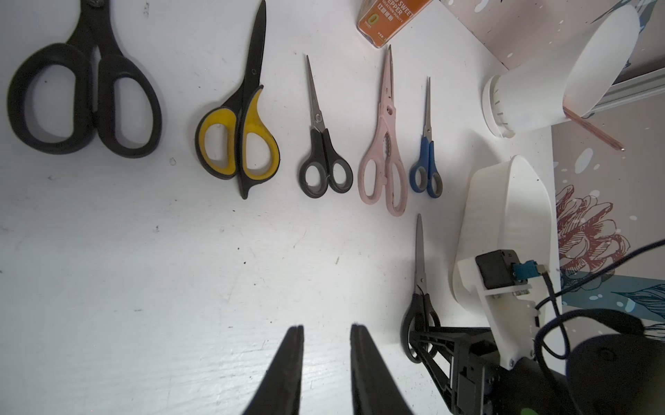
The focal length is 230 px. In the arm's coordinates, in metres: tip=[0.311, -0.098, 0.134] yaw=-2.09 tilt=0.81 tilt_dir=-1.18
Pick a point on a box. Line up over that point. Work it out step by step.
Box: at (384, 16)
Where the gripper would land: (250, 284)
Gap right in the image ≈ 0.126 m
Gap up in the image ≈ 0.268 m
Image right, in the arm's axes = (cos(yaw), sin(yaw)) = (cos(-2.09), sin(-2.09)) = (-0.496, -0.868)
Image up, in the arm's axes = (-sin(yaw), cos(yaw)) = (0.868, -0.496)
Move = gap right * image right + gap up * image up = 0.126 * (-0.496, -0.868) + 0.268 * (0.868, -0.496) = (0.170, -0.242) m
New position = tip + move = (0.311, -0.098) + (0.170, -0.242) = (0.481, -0.340) m
Length of the move = sqrt(0.170^2 + (-0.242)^2) = 0.296 m
Lined up before moving (within 0.02 m)? 0.296 >= 0.02, so no
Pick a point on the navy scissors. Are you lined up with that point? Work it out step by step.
Navy scissors: at (426, 167)
Where the gripper would land: (250, 284)
Gap right in the image ≈ 0.229 m
Gap up in the image ≈ 0.125 m
Image right, in the arm's axes = (cos(yaw), sin(yaw)) = (cos(-2.09), sin(-2.09)) = (-0.496, -0.868)
Image up, in the arm's axes = (-sin(yaw), cos(yaw)) = (0.868, -0.496)
Move = gap right * image right + gap up * image up = 0.229 * (-0.496, -0.868) + 0.125 * (0.868, -0.496) = (-0.005, -0.261) m
New position = tip + move = (0.311, -0.098) + (-0.005, -0.261) = (0.306, -0.359) m
Length of the move = sqrt((-0.005)^2 + (-0.261)^2) = 0.261 m
Lined up (within 0.02 m)? 0.261 >= 0.02, so no
